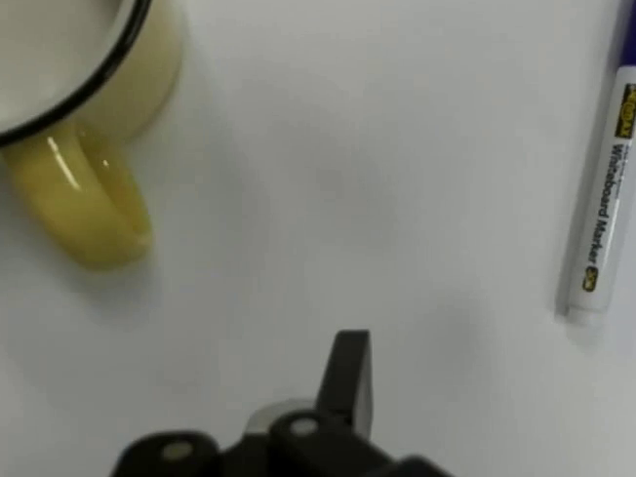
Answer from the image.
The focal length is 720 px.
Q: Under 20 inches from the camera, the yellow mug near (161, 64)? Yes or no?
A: Yes.
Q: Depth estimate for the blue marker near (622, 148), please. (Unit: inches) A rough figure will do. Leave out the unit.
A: 10
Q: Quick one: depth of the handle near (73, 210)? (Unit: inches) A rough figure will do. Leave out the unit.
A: 7
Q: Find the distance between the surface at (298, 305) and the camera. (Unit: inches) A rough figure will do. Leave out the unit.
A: 10
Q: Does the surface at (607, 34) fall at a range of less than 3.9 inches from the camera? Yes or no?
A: No.
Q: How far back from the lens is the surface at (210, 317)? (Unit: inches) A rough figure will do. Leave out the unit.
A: 10
